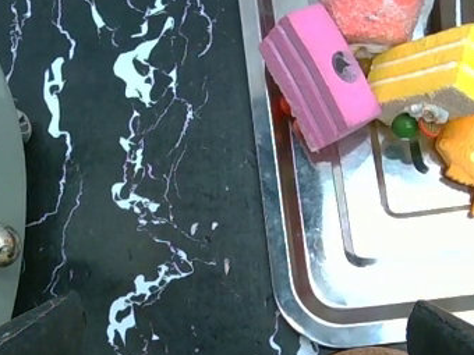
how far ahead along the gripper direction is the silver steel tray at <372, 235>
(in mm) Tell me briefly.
About 113 mm along the axis.
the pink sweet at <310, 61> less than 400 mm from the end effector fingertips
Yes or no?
yes
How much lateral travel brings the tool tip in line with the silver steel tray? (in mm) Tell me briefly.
Should be 68 mm right.
